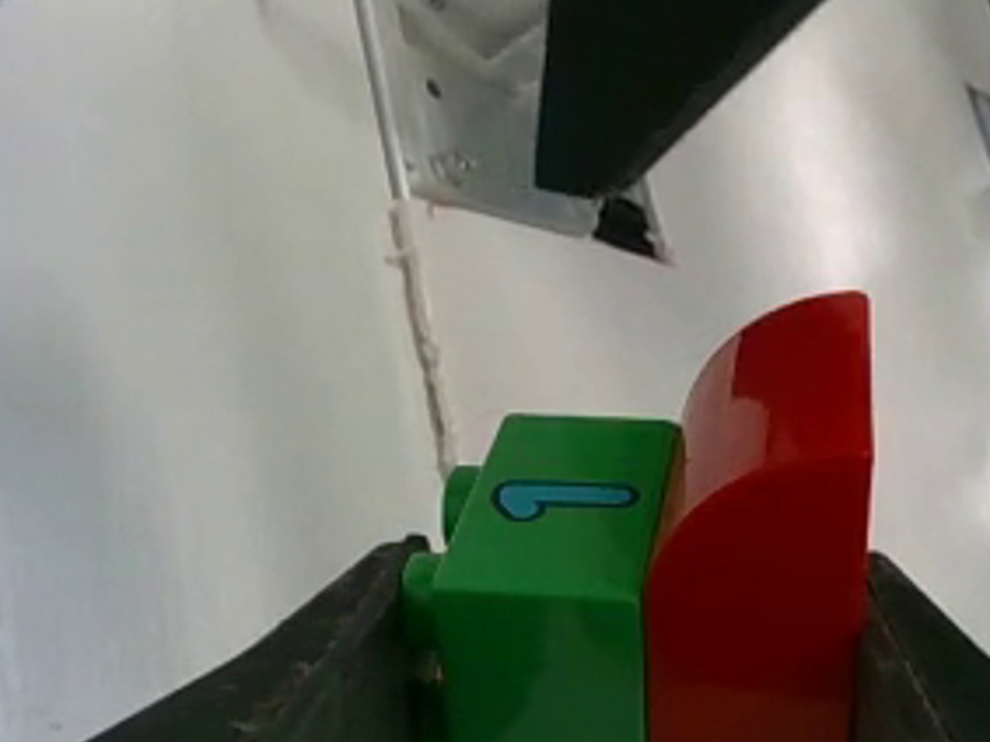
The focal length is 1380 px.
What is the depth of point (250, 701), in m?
0.100
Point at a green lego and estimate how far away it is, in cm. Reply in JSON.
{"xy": [526, 610], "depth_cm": 12.3}
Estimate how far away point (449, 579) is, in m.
0.124
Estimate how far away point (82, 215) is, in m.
0.332
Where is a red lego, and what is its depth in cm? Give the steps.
Location: (767, 505)
Endpoints: (650, 623), (863, 633)
Apparent size = sqrt((863 - 650)^2 + (633 - 623)^2) = 213 px
Real size: about 1.9 cm
Depth = focal length * real size / apparent size = 1380 * 1.9 / 213 = 12.3 cm
